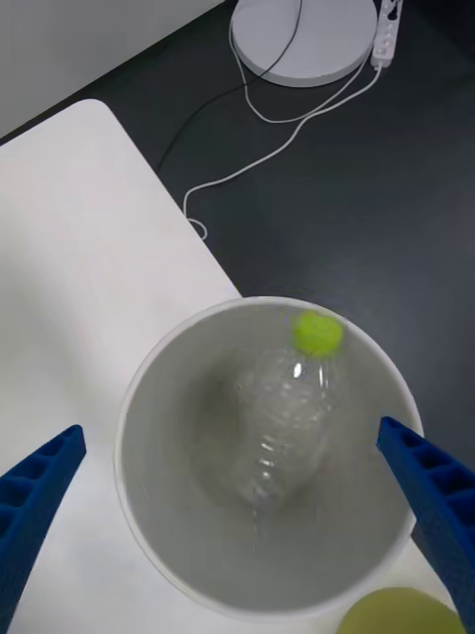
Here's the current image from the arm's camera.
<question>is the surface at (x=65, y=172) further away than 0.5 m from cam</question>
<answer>Yes.</answer>
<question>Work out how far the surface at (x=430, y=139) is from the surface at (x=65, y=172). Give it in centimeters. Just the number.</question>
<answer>135.7</answer>
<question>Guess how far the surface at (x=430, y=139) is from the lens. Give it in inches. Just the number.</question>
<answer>56.0</answer>
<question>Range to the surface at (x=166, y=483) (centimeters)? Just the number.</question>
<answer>33.2</answer>
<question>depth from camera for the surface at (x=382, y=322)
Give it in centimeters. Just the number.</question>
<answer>125.4</answer>
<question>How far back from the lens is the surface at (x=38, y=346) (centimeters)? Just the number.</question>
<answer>54.0</answer>
